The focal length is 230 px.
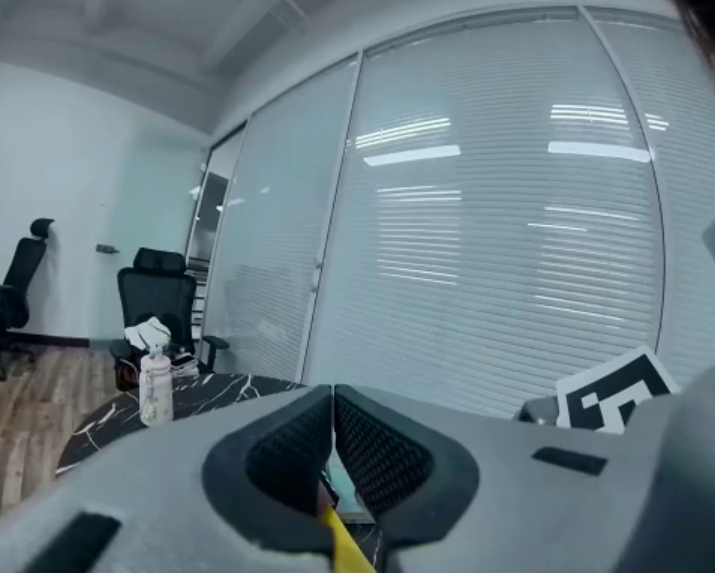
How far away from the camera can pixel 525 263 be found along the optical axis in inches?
21.75

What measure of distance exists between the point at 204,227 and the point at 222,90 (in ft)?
6.006

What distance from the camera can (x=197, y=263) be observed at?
2.170 meters

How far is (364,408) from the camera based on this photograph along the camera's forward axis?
83mm

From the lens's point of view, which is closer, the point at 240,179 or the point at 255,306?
the point at 255,306

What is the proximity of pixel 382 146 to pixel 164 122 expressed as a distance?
8.228 ft

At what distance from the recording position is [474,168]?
24.93 inches

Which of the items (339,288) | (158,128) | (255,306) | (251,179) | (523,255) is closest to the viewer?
(523,255)

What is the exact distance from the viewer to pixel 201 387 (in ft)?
1.933

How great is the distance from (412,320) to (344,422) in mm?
639

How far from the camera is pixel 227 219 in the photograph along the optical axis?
142.6 centimetres

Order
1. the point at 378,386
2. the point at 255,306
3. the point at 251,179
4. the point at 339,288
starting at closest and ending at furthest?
the point at 378,386
the point at 339,288
the point at 255,306
the point at 251,179

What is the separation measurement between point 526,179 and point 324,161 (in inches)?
32.01

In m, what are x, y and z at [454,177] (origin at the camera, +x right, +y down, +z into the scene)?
(0.320, -0.345, 0.665)

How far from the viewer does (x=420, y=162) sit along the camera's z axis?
727mm

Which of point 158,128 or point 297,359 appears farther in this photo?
point 158,128

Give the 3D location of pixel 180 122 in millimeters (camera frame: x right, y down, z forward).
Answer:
(-1885, -1799, 1665)

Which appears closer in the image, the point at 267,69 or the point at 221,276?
the point at 221,276

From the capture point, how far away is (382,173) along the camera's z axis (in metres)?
0.799

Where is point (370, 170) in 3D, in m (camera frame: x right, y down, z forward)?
(0.060, -0.455, 0.828)

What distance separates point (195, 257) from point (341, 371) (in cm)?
228.6

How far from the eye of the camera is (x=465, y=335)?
619mm

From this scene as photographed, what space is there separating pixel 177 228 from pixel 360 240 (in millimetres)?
2240
